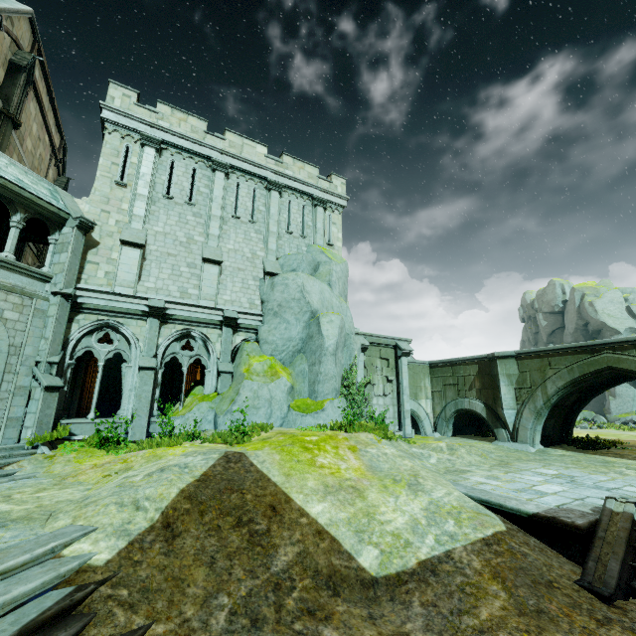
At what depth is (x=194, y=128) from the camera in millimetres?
17156

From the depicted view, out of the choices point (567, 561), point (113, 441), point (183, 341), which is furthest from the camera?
point (183, 341)

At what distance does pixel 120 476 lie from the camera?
27.5 feet

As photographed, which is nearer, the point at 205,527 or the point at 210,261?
the point at 205,527

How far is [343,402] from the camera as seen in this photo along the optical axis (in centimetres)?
1481

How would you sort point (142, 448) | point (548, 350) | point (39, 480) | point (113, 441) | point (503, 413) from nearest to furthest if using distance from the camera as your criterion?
point (39, 480), point (142, 448), point (113, 441), point (548, 350), point (503, 413)

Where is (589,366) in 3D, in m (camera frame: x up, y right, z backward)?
(-2.15, 12.11, -14.17)

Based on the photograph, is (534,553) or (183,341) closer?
(534,553)

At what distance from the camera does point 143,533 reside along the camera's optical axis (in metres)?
5.60

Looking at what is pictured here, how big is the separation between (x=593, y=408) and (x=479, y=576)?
45082 mm

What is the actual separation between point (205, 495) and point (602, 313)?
5065cm

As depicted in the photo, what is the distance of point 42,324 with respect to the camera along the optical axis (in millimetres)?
11680

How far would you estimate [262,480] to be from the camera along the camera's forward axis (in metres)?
7.68

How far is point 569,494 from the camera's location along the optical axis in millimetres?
8266

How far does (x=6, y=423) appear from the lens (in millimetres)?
10477

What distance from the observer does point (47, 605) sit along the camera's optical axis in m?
3.95

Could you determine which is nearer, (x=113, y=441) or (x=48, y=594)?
(x=48, y=594)

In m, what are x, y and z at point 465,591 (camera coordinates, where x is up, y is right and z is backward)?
(-4.47, 2.41, -5.19)

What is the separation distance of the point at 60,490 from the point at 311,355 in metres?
9.81

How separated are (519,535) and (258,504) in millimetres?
5632

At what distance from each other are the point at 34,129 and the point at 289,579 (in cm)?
2598

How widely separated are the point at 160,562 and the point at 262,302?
12320 mm

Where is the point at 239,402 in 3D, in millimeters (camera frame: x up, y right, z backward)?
(-3590, -3296, -13438)
